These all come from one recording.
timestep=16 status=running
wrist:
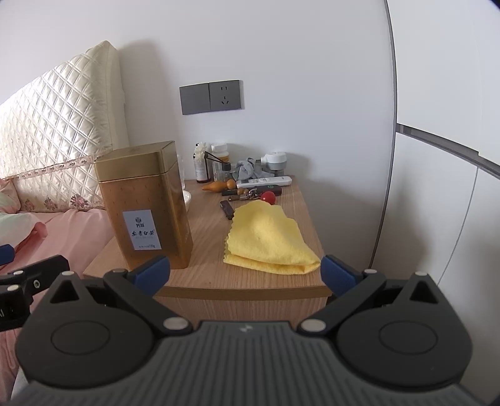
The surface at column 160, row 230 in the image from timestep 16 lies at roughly twenty-seven centimetres from the camera.
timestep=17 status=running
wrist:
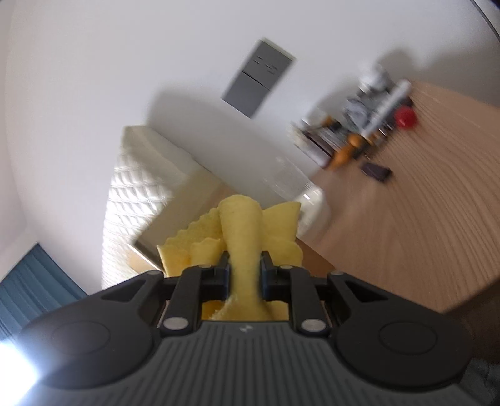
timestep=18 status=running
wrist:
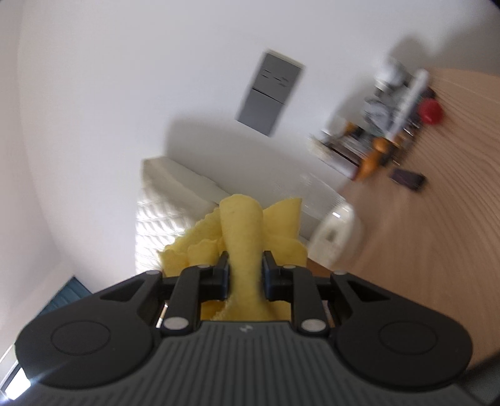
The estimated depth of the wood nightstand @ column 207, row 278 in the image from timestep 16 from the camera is thirty centimetres.
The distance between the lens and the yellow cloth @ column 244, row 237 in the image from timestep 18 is twelve centimetres.
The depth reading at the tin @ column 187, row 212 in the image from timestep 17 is eighteen centimetres.
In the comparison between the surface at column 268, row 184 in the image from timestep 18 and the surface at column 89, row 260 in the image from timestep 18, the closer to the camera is the surface at column 268, row 184 in the image from timestep 18.
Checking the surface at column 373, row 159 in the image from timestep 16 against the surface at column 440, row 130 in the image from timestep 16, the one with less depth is the surface at column 440, row 130 in the image from timestep 16.
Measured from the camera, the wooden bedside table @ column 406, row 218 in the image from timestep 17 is seventeen centimetres away.
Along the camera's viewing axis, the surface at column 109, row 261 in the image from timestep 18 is one hundred sixteen centimetres out.
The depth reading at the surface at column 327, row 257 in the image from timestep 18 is thirty-two centimetres.
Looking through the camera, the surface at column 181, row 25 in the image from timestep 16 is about fifty centimetres away.
